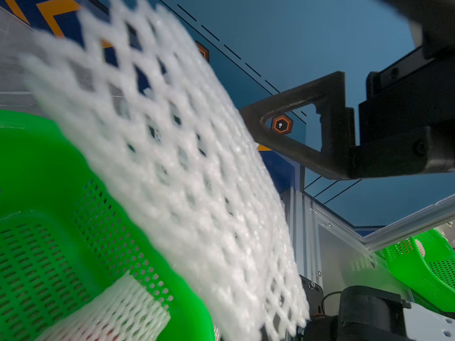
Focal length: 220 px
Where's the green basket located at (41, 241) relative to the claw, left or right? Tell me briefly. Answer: For the green basket located at (41, 241), it's left.
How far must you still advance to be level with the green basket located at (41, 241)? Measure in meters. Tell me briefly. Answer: The green basket located at (41, 241): 0.112 metres.
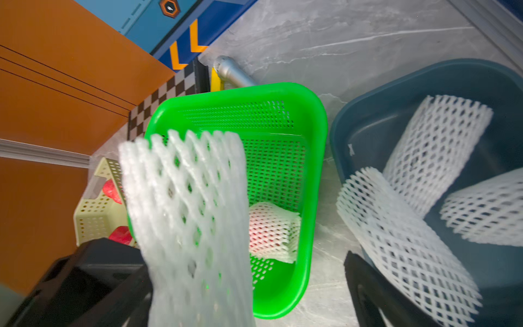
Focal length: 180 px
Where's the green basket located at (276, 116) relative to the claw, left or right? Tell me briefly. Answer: For the green basket located at (276, 116), it's right.
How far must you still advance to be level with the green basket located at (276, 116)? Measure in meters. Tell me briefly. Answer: The green basket located at (276, 116): 0.235 metres.
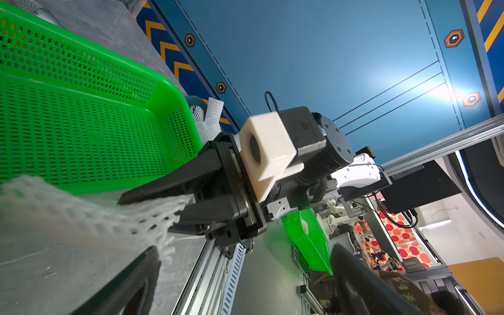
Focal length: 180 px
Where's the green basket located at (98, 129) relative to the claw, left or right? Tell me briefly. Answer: For the green basket located at (98, 129), it's left.
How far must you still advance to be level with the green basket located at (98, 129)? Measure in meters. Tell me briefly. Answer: The green basket located at (98, 129): 0.279 metres.
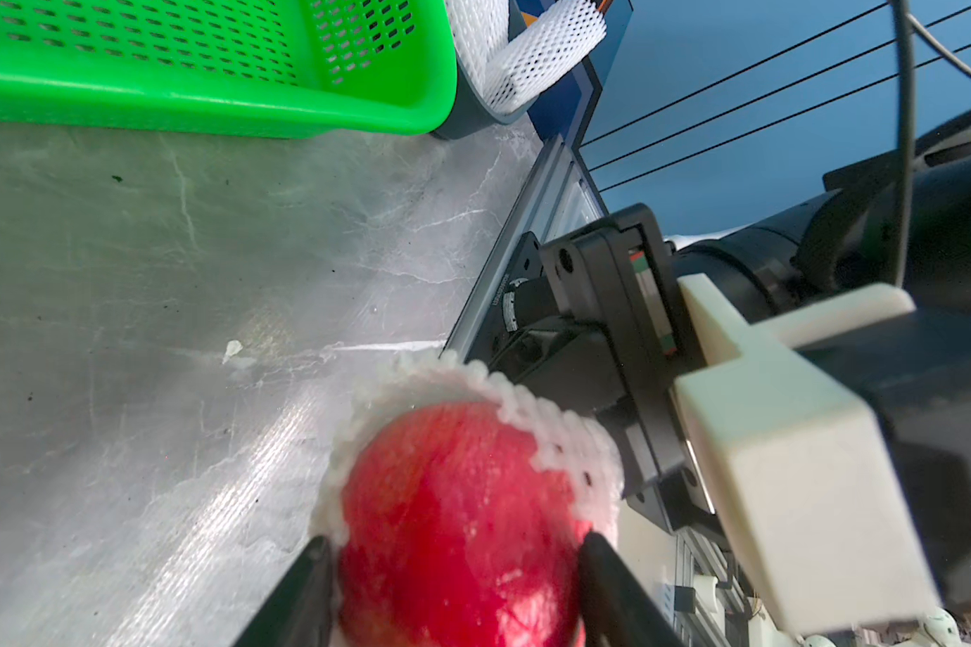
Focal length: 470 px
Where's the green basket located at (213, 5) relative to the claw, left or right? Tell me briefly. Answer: For the green basket located at (213, 5), it's left.
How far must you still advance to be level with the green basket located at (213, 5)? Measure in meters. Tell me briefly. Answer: The green basket located at (213, 5): 0.257 metres.
